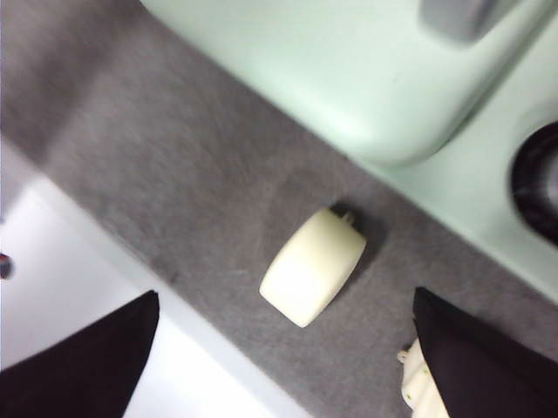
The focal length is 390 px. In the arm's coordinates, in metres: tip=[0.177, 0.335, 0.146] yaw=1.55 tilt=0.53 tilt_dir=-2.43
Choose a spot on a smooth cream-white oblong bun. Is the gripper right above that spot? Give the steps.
Smooth cream-white oblong bun: pixel (313, 266)
Spot straight below the gripper: (346, 268)
Offset right in the image ≈ -0.016 m
Offset up in the image ≈ 0.001 m
Image right, in the arm's axes = (cos(yaw), sin(yaw)) = (cos(1.55), sin(1.55)) = (0.021, 1.000)
Image up, in the arm's axes = (-sin(yaw), cos(yaw)) = (-1.000, 0.021)
Move = offset right · image right + offset up · image up = -0.016 · (0.021, 1.000) + 0.001 · (-1.000, 0.021) = (-0.001, -0.016) m
Target = tip + move = (0.177, 0.335) + (-0.001, -0.016) = (0.176, 0.319) m
Distance to move = √((-0.001)² + (-0.016)²) = 0.016 m
Lined up (within 0.02 m)? 0.016 < 0.02, so yes
